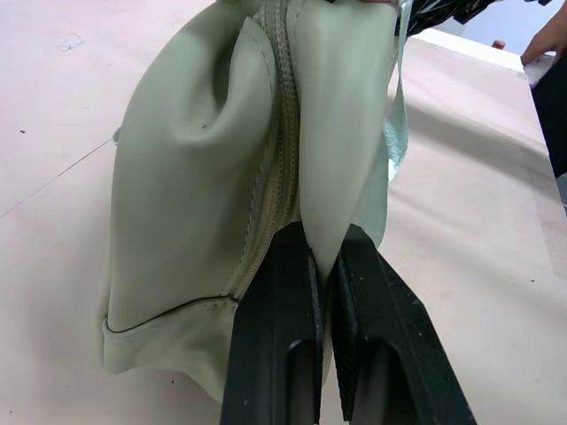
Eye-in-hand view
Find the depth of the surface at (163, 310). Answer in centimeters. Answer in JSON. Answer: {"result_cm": 10.4}
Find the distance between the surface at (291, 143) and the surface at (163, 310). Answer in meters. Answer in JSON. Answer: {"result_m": 0.063}
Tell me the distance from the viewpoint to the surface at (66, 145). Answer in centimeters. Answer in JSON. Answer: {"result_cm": 25.3}
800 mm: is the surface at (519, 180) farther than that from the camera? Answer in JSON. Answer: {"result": false}
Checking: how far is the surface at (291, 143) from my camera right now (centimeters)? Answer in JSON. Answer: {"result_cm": 8.9}
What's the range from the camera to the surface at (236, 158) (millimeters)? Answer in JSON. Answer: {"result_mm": 85}
